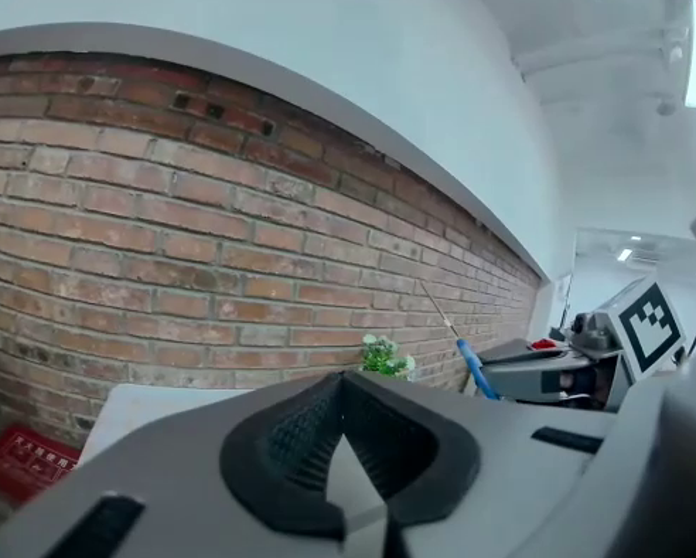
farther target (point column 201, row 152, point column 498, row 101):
point column 498, row 101
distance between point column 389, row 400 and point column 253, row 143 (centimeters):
51
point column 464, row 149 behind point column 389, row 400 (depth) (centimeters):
49
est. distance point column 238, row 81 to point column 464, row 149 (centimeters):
66
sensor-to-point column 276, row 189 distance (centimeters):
44
